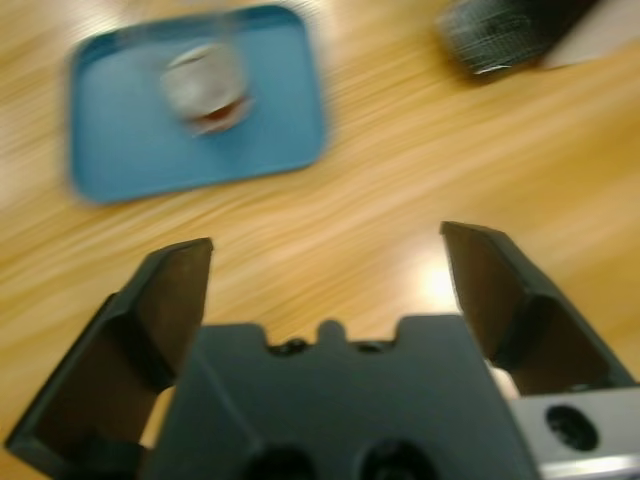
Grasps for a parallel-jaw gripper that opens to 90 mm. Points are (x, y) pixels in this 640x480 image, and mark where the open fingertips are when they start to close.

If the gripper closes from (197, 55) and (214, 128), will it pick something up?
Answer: Yes

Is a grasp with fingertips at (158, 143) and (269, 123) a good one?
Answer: No

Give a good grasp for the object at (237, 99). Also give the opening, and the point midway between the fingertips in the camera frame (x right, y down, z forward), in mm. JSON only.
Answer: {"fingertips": [[151, 93], [261, 79]], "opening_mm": 88, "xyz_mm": [-97, -139, 238]}

